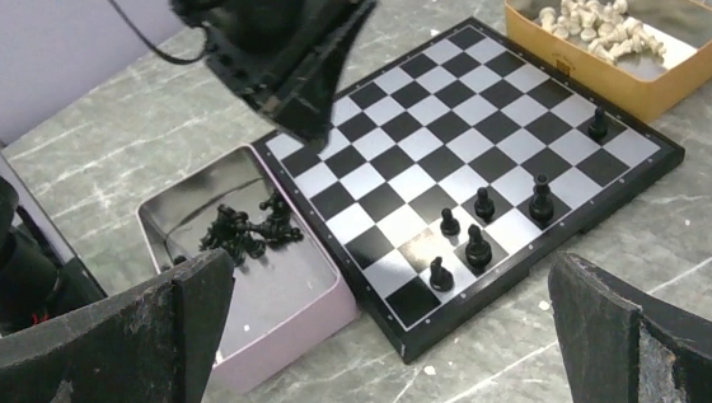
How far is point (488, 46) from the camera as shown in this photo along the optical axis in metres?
0.561

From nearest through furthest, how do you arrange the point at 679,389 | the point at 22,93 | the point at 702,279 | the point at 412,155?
the point at 679,389 < the point at 702,279 < the point at 412,155 < the point at 22,93

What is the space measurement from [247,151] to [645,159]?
347mm

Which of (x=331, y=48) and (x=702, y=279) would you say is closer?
(x=331, y=48)

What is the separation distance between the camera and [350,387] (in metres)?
0.393

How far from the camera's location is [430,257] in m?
0.421

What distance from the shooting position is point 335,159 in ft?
1.693

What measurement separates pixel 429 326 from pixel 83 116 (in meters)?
0.534

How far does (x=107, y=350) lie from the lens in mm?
94

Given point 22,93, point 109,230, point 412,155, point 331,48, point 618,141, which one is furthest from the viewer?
point 22,93

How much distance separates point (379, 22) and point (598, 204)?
37.3cm

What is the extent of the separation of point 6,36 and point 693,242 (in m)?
0.743

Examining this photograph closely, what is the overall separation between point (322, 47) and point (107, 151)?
1.350ft

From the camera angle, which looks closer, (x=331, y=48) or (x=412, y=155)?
(x=331, y=48)

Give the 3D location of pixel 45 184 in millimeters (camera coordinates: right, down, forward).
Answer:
(-339, -18, 638)

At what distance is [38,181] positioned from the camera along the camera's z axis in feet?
2.116

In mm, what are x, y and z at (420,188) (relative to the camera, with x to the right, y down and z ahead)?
(55, -11, 467)

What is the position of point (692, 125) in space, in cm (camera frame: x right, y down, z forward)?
(29.2, -6.6, 45.0)

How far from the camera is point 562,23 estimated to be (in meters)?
0.557

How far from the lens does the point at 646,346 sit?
85 millimetres

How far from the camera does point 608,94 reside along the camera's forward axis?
47.3cm

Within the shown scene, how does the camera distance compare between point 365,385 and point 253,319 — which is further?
point 253,319

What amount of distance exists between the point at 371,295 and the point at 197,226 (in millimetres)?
197
